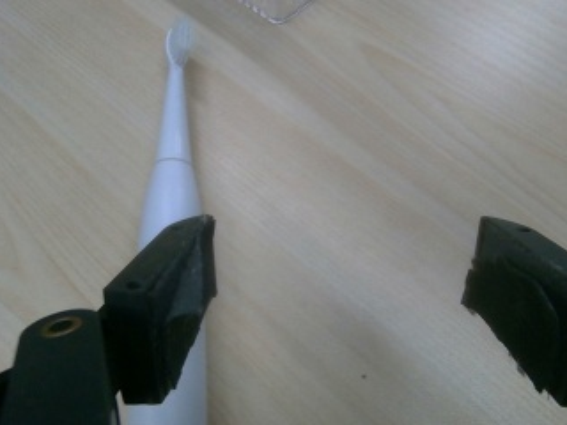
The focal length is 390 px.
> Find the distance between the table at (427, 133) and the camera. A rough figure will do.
19 cm
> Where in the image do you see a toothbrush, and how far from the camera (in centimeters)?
(170, 177), 17 cm
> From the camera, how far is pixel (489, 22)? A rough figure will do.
21 cm
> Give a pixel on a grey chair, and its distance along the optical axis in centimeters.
There isn't a grey chair in this view.
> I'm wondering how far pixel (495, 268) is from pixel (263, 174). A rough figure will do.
12 cm
